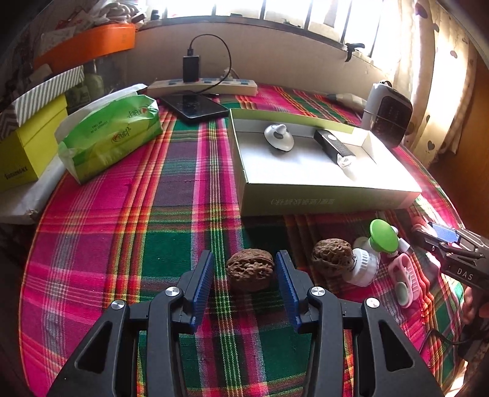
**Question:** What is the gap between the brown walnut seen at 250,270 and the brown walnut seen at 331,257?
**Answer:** 3 cm

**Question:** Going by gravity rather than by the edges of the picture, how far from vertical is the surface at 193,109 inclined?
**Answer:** 89 deg

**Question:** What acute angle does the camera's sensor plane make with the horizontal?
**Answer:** 43 deg

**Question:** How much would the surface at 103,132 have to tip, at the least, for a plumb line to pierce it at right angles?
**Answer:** 19 deg

